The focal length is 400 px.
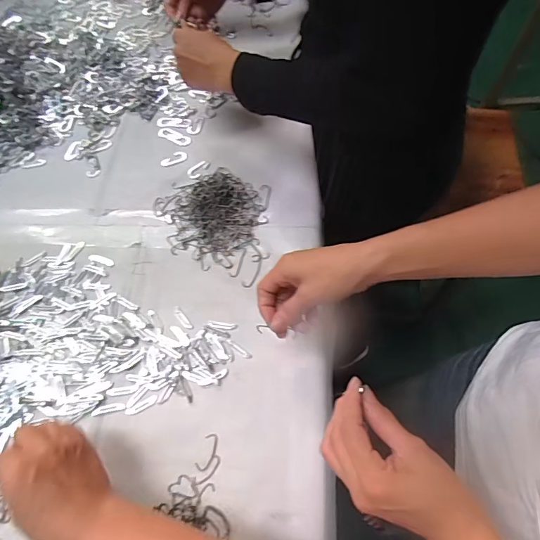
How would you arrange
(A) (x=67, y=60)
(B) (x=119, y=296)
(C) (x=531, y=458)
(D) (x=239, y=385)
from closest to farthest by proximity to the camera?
(C) (x=531, y=458), (D) (x=239, y=385), (B) (x=119, y=296), (A) (x=67, y=60)

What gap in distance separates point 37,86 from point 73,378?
0.495 meters

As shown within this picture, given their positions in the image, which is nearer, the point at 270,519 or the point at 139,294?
the point at 270,519

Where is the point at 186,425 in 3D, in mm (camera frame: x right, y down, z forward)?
(-91, 169, 433)

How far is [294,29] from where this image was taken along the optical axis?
747 millimetres

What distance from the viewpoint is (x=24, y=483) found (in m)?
0.312

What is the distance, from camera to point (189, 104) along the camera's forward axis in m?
0.650

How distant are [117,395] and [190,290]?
14.7 centimetres

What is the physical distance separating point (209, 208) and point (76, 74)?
37.5 centimetres

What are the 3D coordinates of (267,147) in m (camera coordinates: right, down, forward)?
(-0.004, -0.186, 0.601)

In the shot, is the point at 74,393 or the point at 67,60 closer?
the point at 74,393

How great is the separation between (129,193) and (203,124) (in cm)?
16.7

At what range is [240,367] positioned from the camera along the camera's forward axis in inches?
17.97

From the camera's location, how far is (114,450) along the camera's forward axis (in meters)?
0.426

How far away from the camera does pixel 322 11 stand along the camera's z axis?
42.4 centimetres

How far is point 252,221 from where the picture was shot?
54.2 cm

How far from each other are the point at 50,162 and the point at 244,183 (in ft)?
1.003

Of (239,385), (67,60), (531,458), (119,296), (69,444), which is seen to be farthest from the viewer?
(67,60)

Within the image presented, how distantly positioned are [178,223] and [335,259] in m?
0.275

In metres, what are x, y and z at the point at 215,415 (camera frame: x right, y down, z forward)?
(-0.060, 0.159, 0.435)

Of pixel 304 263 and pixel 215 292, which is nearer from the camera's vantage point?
pixel 304 263

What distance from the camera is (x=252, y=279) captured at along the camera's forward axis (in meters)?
0.506

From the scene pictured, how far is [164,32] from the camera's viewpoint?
2.391ft
